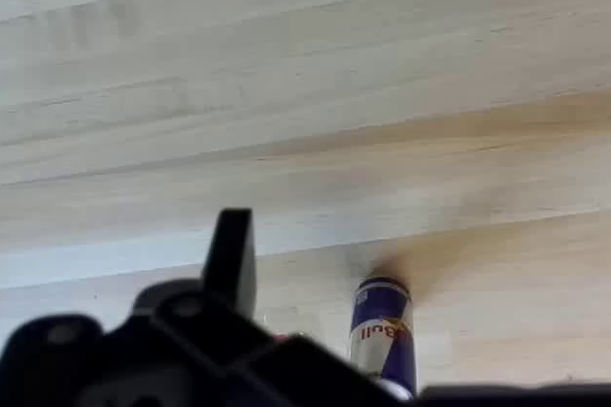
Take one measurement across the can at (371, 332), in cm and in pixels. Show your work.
True size ≈ 5.2 cm
Edge pixels: (349, 334), (413, 330)
Size in the image = √((413 − 349)² + (334 − 330)²) = 64 px
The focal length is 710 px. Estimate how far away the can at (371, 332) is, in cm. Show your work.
Distance = focal length × true size / size in the image = 710 × 5.2 / 64 = 57.7 cm
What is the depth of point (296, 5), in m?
0.535
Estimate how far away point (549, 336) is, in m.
0.618
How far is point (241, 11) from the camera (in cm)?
54.1
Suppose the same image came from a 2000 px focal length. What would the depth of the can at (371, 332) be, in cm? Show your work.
Distance = focal length × true size / size in the image = 2000 × 5.2 / 64 = 162.5 cm
